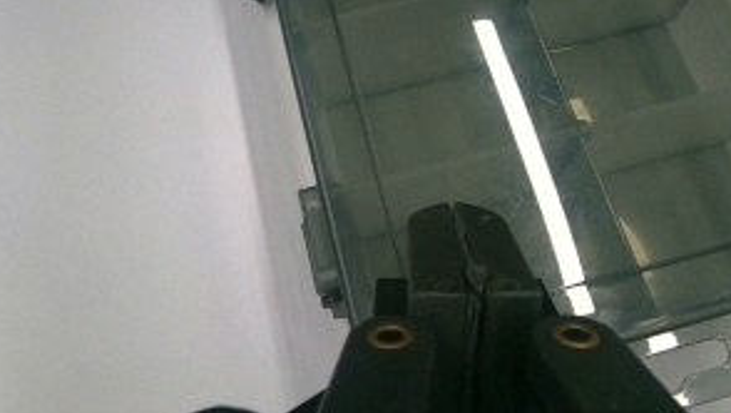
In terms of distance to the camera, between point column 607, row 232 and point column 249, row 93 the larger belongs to point column 249, row 93.
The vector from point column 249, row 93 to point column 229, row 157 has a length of 2.4 cm.
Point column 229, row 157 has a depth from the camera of 18.0 cm.
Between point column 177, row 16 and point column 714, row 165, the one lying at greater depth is point column 177, row 16.
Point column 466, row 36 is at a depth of 16.3 cm.
